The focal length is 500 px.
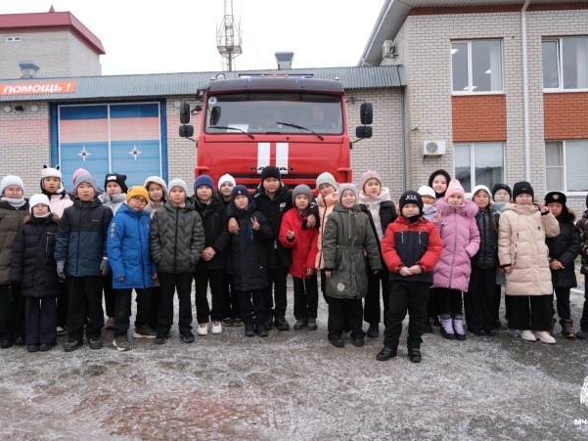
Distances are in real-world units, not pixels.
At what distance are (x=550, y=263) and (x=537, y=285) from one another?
1.48 ft

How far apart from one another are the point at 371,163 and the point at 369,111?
669cm

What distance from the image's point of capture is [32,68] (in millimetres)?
16622

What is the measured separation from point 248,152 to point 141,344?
3223 millimetres

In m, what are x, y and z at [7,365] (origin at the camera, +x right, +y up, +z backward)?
(-2.50, -1.26, -4.26)

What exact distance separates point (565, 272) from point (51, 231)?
519 centimetres

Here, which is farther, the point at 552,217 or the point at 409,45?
the point at 409,45

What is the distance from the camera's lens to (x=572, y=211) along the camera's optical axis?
542 cm

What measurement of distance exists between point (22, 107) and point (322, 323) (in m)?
13.0

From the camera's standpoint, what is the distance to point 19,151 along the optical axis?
14698 millimetres

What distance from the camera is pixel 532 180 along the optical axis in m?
13.8

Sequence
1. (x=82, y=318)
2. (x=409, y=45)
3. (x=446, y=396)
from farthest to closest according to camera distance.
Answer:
(x=409, y=45), (x=82, y=318), (x=446, y=396)

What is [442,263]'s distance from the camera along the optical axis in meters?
5.16

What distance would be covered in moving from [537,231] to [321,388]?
282cm

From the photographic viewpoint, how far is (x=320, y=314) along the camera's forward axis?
6221 millimetres

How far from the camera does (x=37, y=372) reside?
410cm

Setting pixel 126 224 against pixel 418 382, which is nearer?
pixel 418 382

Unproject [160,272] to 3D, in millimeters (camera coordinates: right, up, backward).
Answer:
(-1317, -513, -4903)

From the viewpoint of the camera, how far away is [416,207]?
15.1ft

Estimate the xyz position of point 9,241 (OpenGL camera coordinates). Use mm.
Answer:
(-2719, -196, -4661)

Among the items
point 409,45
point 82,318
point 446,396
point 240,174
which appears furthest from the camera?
point 409,45

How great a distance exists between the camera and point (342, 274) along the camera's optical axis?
4.81 m

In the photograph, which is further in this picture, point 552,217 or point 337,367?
point 552,217
